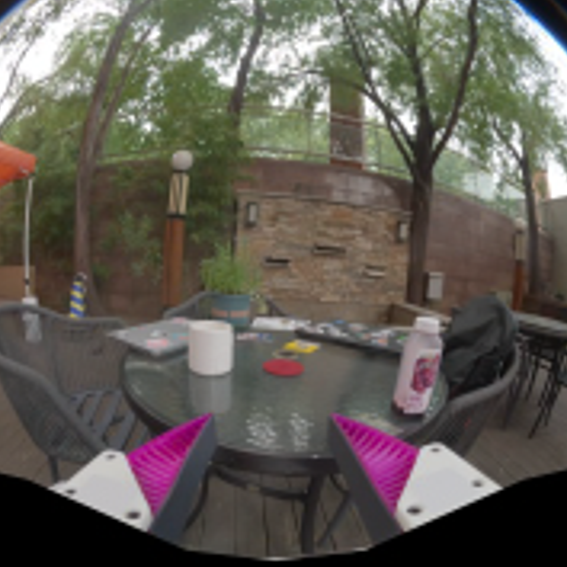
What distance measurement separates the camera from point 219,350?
52.8cm

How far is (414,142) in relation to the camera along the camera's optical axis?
3404 millimetres

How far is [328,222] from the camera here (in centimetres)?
362.8

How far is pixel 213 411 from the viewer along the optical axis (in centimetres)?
38.7

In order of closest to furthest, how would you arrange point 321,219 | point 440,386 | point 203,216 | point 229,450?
1. point 229,450
2. point 440,386
3. point 203,216
4. point 321,219

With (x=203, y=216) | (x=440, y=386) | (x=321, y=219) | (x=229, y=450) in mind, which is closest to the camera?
(x=229, y=450)

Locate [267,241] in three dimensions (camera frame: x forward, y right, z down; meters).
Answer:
(3.548, -0.202, -0.535)

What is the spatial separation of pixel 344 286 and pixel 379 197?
4.568 feet

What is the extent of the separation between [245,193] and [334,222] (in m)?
1.229

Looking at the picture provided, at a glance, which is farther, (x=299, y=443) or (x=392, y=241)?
(x=392, y=241)

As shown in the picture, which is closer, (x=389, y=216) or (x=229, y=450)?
(x=229, y=450)

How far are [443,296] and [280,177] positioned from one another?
10.243ft

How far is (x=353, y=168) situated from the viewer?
3.585 metres

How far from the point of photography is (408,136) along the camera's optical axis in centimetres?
337.1

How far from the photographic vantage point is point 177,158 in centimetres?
256.6

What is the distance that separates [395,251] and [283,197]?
5.801ft

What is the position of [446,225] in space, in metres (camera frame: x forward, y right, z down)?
(3.868, 2.610, -0.972)

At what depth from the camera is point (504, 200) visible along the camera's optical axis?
392.0cm

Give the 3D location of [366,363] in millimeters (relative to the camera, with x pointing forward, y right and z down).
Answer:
(650, 207, 194)

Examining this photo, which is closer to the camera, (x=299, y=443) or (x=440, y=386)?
(x=299, y=443)

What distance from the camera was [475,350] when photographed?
675mm

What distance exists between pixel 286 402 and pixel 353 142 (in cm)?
391.7

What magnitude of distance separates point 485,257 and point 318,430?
17.201 ft
